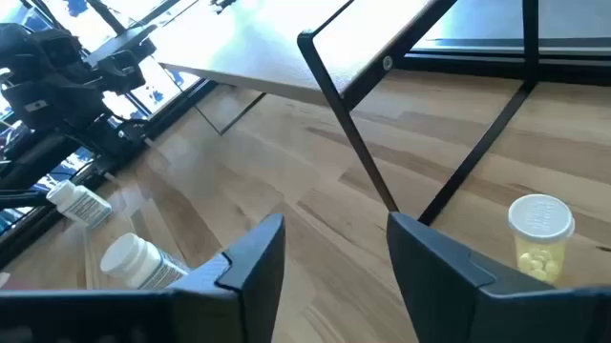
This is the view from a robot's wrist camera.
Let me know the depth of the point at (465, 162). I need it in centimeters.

roughly 27.7 cm

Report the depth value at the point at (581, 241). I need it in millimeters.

roughly 198 mm

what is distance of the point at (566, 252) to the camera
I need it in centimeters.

roughly 19.8 cm

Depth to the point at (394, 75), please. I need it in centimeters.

roughly 42.0 cm

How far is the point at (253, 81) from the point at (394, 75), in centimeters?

roughly 25.7 cm

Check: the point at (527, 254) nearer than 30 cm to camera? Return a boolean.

true

